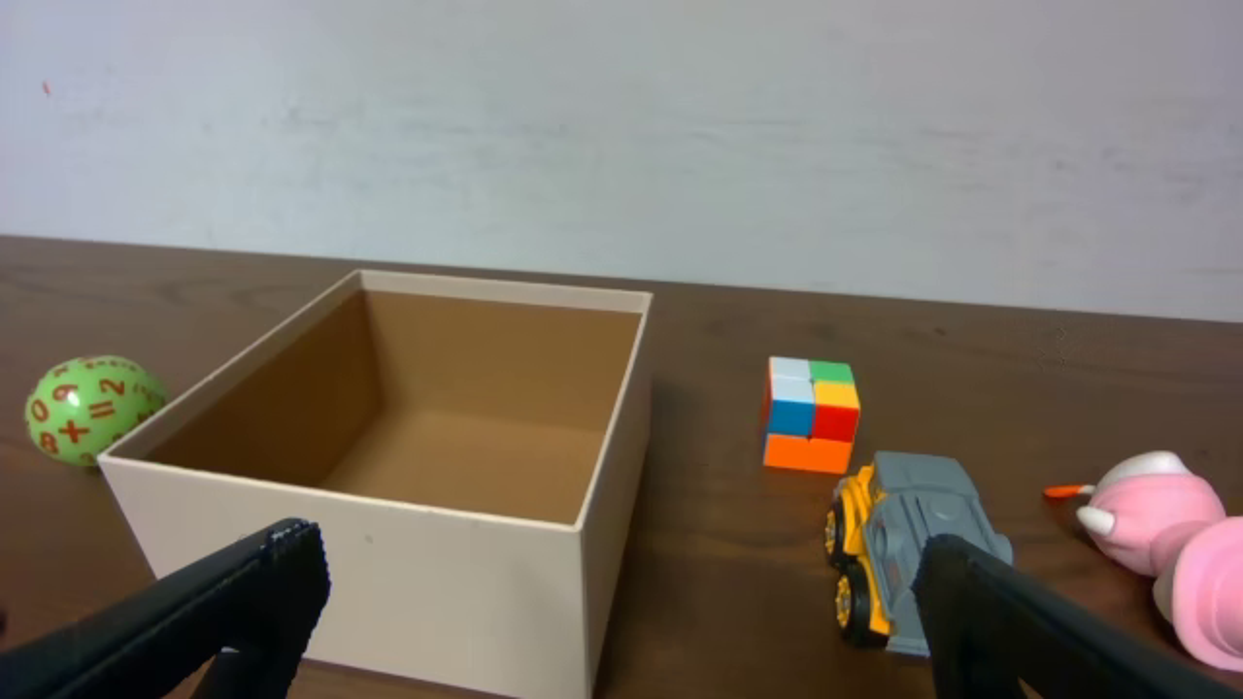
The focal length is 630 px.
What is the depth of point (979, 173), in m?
0.509
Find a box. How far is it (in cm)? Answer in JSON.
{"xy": [424, 420], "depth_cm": 42.1}
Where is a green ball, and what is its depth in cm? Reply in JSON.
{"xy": [98, 395], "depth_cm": 35.0}
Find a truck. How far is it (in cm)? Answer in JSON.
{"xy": [907, 501], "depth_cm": 25.9}
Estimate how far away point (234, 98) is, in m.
0.599
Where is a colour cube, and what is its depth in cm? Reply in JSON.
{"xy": [808, 397], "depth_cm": 35.8}
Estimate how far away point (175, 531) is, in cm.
23.3
